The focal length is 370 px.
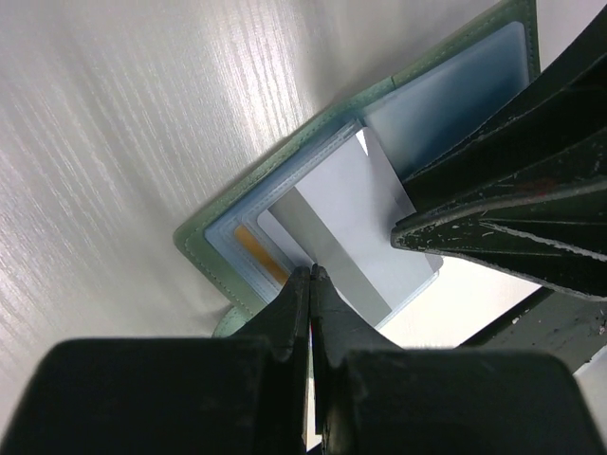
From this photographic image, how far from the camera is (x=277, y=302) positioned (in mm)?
103

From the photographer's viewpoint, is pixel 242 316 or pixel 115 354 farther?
pixel 242 316

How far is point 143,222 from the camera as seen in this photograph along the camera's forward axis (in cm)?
12.5

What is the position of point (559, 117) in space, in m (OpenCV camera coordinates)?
(0.081, -0.036, 0.118)

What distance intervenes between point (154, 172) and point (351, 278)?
0.292 feet

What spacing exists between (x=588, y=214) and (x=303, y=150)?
97 millimetres

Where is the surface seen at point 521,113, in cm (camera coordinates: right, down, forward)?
(7.1, -3.9, 12.3)

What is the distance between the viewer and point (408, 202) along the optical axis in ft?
0.52

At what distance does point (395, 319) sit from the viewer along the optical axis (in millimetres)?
202

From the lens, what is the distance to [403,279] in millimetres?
173

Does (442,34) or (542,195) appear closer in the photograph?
(542,195)

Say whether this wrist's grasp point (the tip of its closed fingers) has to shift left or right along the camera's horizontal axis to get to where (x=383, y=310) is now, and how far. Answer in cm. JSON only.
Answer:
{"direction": "right", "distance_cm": 3.5}

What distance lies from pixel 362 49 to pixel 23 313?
0.15m

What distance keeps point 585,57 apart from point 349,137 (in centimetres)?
7.6

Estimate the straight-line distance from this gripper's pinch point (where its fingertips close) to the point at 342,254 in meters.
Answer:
0.02

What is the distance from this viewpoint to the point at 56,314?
0.12m

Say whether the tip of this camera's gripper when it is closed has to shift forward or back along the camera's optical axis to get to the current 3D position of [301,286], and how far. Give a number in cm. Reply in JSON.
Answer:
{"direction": "back", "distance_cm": 3.2}

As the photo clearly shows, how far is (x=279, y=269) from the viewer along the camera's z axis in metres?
0.15

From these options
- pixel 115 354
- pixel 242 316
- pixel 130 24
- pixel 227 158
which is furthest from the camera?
pixel 242 316

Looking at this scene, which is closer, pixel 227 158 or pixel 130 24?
pixel 130 24

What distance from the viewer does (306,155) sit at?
0.14 metres

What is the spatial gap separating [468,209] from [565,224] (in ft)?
0.11

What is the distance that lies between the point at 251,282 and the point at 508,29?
0.496 feet

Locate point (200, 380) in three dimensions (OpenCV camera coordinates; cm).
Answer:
(-0.9, 1.3, 3.2)

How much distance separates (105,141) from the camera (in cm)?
11.2

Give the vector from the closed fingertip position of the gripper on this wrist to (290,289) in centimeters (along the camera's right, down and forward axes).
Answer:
(-0.6, 0.0, -3.5)

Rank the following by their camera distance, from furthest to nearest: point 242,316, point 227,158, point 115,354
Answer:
point 242,316 > point 227,158 > point 115,354
